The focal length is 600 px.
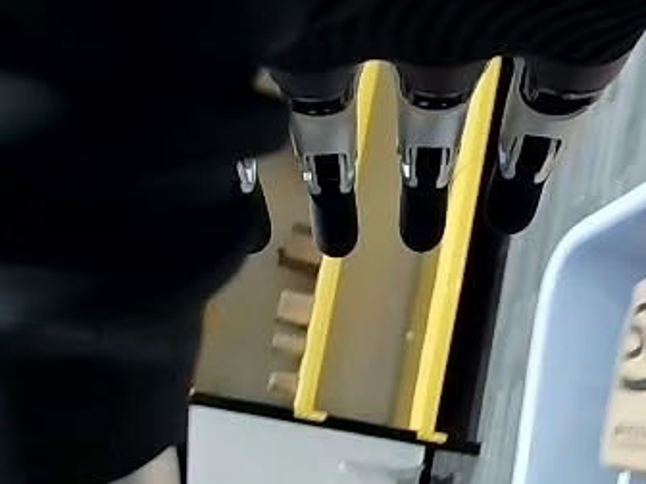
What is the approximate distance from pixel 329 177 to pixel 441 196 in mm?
31

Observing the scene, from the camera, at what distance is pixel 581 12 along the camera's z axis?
8.1cm

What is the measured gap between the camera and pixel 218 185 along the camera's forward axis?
66 millimetres

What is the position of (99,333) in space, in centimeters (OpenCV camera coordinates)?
(-2.4, 1.0, 6.7)

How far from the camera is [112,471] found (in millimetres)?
79

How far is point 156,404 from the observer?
0.253 feet

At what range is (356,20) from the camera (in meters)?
0.080

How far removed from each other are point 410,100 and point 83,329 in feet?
0.321

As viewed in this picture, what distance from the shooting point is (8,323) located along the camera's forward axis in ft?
0.208

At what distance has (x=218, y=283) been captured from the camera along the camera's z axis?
7.2 centimetres

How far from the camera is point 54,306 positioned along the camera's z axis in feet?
0.210

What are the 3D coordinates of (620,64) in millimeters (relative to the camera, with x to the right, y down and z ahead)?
(48, -28, 100)

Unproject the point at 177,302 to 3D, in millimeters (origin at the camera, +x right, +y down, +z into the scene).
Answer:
(-16, 7, 70)

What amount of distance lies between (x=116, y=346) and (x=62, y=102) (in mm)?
26

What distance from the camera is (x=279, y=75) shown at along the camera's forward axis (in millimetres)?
127
